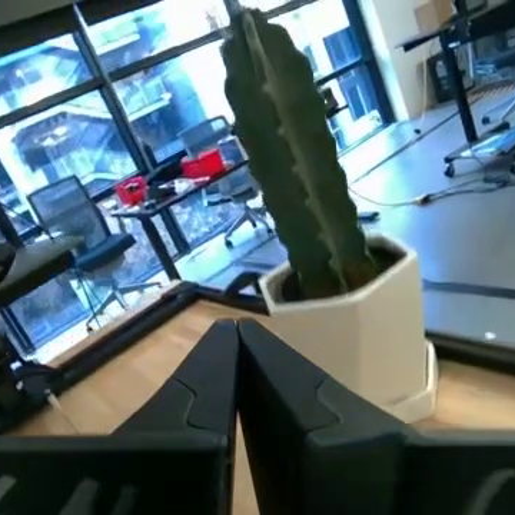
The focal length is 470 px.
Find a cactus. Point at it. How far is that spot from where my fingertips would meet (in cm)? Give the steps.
Where the fingertips would meet: at (238, 338), depth ≈ 10.9 cm
Cactus: at (295, 172), depth ≈ 36.0 cm
Ahead = object depth − fingertip depth = 36.0 − 10.9 = 25.1 cm
Right of the fingertips ≈ 6.9 cm
Down from the fingertips ≈ -8.6 cm
Distance = √(ahead² + right² + down²) = √(25.1² + 6.9² + (-8.6)²) = 27.4 cm
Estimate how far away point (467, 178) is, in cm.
328.1
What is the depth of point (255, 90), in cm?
34.2
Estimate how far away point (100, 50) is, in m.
4.017
